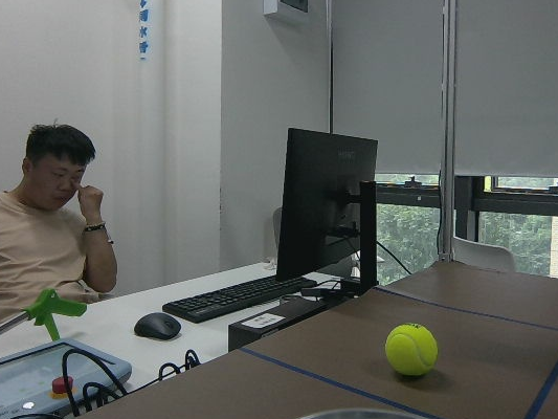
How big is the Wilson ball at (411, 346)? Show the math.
True size: about 6.6 cm
Endpoints: (411, 323), (411, 375)
Size in the image = 375 - 323 = 52 px
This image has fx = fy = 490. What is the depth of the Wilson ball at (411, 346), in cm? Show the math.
Distance = focal length * true size / size in the image = 490 * 6.6 / 52 = 62.2 cm
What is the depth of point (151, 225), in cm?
254.7
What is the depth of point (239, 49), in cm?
246.3
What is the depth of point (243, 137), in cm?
248.6
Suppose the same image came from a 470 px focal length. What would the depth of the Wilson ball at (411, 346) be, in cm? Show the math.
Distance = focal length * true size / size in the image = 470 * 6.6 / 52 = 59.7 cm
